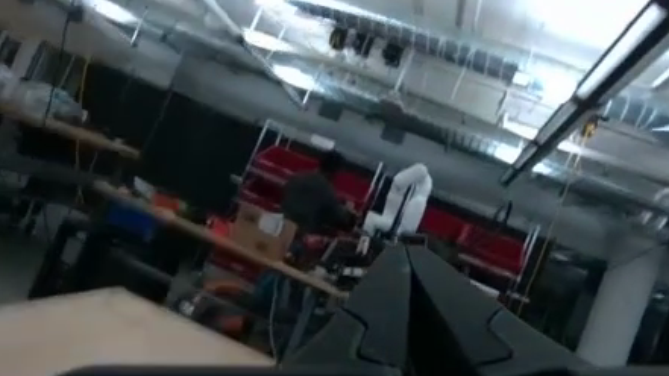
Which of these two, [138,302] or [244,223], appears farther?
[244,223]

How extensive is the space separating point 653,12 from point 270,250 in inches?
91.20

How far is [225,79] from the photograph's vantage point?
4863 mm

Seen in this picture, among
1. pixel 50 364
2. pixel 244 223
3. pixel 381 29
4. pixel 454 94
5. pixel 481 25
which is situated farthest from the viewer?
pixel 454 94

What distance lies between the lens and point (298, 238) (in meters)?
3.235

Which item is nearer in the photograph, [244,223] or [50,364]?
[50,364]

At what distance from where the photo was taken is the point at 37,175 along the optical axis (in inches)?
136.85

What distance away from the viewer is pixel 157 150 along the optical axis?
15.349 feet

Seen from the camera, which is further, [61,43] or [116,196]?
[61,43]

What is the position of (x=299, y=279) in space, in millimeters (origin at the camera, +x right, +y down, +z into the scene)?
(-200, 537, 2899)

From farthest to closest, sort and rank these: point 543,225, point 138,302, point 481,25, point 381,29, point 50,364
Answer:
1. point 543,225
2. point 381,29
3. point 481,25
4. point 138,302
5. point 50,364

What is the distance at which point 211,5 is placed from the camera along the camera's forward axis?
4130 millimetres

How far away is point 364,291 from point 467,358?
0.023m

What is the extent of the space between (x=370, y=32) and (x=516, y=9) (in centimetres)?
125.4

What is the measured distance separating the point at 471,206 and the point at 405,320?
4767 mm

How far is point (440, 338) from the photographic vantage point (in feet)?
0.243

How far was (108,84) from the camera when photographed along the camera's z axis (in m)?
4.826

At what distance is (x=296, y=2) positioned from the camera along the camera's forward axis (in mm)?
3934

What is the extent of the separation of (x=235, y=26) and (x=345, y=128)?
135.2 centimetres

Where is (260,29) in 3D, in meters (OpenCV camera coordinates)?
(-0.667, -1.436, 4.487)

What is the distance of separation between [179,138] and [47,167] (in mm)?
1376

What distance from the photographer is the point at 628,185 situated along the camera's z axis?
4182mm

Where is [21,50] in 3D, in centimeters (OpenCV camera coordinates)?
(-289.2, -127.5, 469.8)
